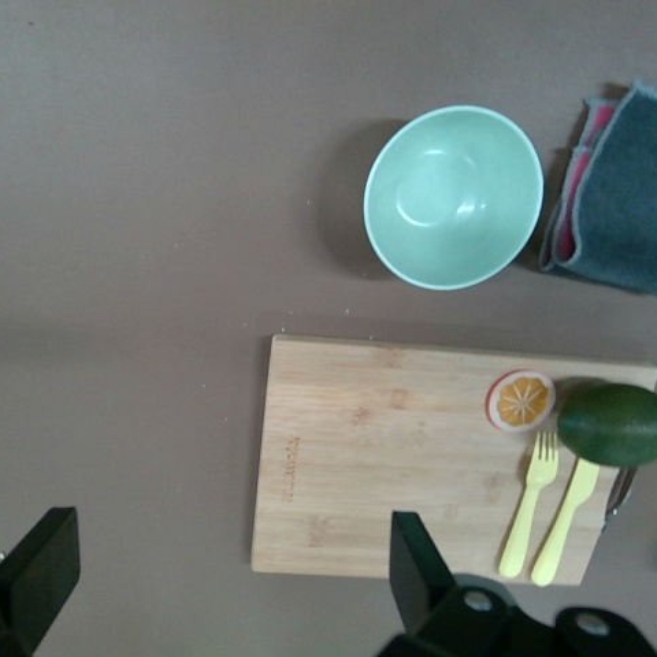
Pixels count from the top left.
Estimate the sideways and vertical offset of the green bowl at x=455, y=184 from the gripper's line of sight. Roughly is fine. -> Lining up the fingers on the green bowl means moving them 14 centimetres to the right and 14 centimetres up.
How far does the TCP still need to travel forward to reach the level of the green bowl? Roughly is fine. -> The fingertips would come level with the green bowl after a forward move of 24 centimetres.
gripper has to go left to reach the slice at x=522, y=397? -> nope
